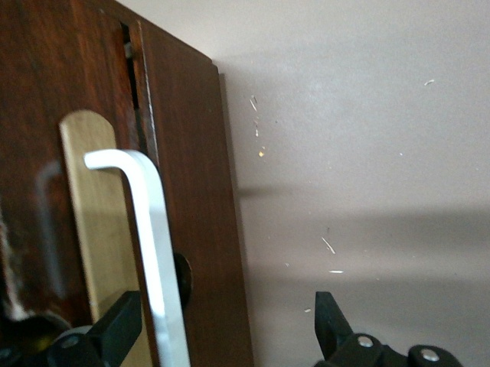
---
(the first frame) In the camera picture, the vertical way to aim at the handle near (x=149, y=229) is up.
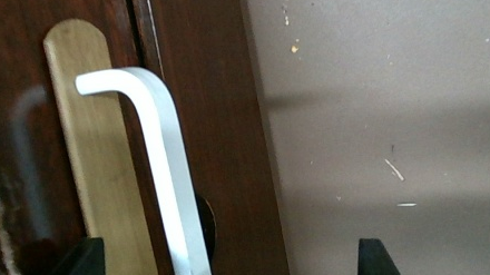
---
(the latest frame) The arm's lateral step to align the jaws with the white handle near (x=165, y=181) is 2.2cm left.
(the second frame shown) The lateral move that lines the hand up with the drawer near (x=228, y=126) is 0.7cm left.
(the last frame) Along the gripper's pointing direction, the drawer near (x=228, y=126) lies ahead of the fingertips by 8.7cm.
